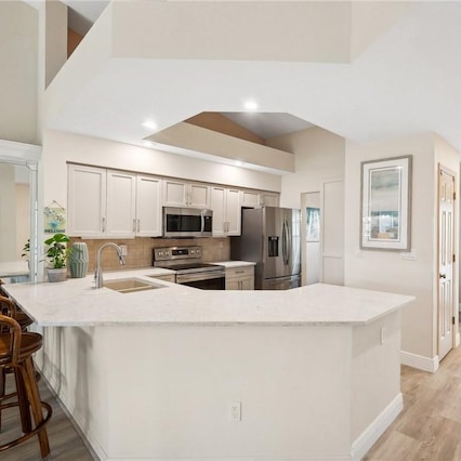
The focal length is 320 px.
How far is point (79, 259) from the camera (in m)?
3.312
